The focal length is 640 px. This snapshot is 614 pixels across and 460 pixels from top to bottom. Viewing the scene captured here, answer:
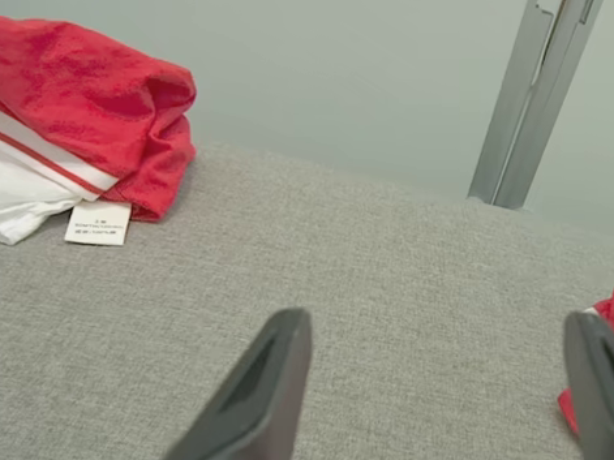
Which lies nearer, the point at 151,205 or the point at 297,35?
the point at 151,205

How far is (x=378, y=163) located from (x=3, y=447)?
0.609m

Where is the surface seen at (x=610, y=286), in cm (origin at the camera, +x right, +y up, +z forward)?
(18.5, -3.3, 36.6)

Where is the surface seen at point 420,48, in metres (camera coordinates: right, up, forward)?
(0.126, 0.198, 0.713)

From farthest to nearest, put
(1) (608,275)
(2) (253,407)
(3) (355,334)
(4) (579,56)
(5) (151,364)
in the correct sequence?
(4) (579,56) > (1) (608,275) > (3) (355,334) > (5) (151,364) > (2) (253,407)

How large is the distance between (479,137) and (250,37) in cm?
27.8

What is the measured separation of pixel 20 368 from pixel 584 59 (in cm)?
64.1

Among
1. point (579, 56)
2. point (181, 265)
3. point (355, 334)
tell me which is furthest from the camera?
point (579, 56)

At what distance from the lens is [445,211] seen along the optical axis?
1.404ft

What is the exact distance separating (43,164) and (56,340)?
11.2 cm

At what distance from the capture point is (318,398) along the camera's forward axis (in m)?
0.253

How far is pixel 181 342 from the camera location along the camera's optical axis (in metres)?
0.272

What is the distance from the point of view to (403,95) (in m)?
0.741

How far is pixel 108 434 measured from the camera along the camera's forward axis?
0.752ft

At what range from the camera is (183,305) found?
0.293m

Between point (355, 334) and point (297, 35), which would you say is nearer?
point (355, 334)

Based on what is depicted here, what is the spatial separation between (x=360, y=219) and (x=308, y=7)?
399 mm

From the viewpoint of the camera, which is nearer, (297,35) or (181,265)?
(181,265)

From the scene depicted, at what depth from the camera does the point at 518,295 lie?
1.111 ft

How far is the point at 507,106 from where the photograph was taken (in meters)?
0.724

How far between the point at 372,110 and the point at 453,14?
137mm

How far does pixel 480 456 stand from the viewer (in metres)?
0.234

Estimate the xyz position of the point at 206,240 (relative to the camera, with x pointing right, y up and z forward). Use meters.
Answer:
(-0.050, -0.006, 0.343)
